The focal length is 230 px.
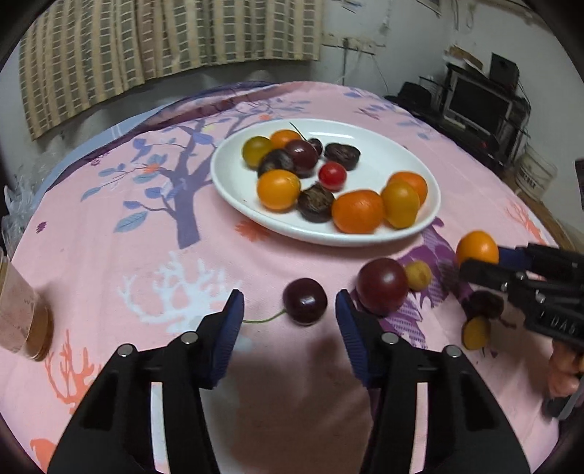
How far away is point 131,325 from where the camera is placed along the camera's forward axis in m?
0.13

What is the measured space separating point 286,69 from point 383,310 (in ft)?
3.67

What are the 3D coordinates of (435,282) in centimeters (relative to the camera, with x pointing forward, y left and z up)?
(16.5, -12.8, -3.7)

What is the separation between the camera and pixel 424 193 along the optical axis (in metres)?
0.19

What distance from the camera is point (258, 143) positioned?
23.3cm

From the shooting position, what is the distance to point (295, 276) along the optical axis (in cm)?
16.4

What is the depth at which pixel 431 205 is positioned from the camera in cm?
18.7

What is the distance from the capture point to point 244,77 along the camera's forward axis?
81.6 cm

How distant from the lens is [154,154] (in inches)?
11.52

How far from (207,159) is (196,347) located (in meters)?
0.27

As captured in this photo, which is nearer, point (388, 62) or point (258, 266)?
point (258, 266)

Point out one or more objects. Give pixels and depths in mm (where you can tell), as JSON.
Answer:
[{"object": "small yellow fruit", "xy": [418, 275], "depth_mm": 149}, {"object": "dark cherry", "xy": [304, 300], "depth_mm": 130}, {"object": "lidded jar", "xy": [22, 313]}, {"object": "white plate", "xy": [394, 146], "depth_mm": 277}, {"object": "dark red tomato", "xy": [381, 284], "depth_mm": 131}]

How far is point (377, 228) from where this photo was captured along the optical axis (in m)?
0.17

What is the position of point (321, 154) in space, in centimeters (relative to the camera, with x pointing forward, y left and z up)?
(27.1, -4.1, 10.9)

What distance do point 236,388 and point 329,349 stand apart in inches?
2.51

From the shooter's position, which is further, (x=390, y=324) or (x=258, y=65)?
(x=258, y=65)

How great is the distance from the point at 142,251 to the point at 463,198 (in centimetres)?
39.7

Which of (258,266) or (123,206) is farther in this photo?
(123,206)
